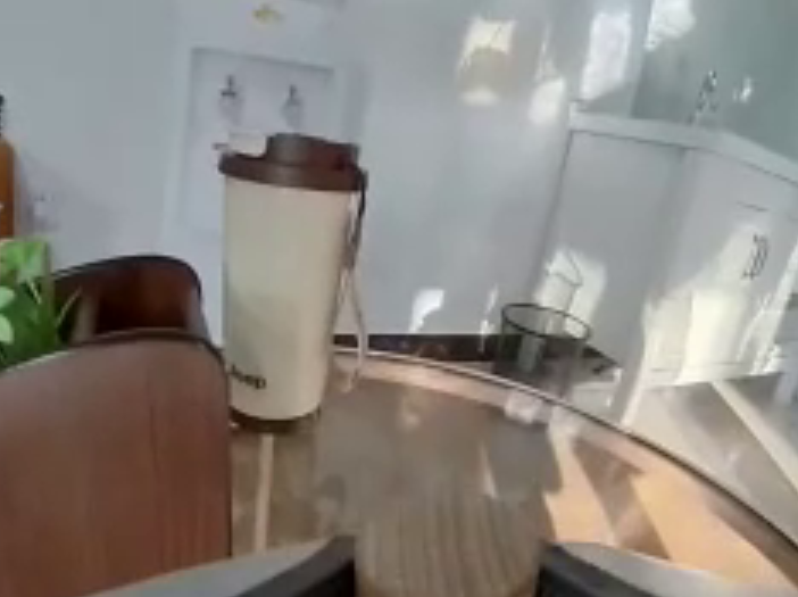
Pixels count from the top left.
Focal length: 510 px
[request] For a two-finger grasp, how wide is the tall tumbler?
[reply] about 7.5 centimetres
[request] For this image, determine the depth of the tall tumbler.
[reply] about 29.3 centimetres
